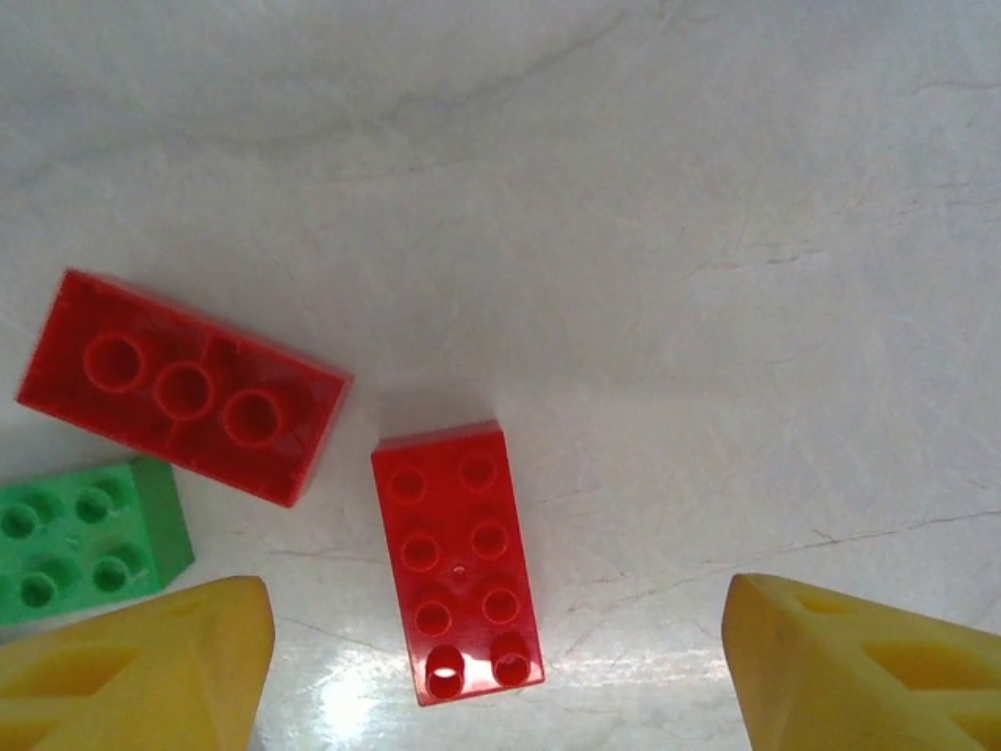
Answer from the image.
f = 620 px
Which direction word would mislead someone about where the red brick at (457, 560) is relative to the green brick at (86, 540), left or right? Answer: Left.
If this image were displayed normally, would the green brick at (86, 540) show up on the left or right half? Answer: Left.
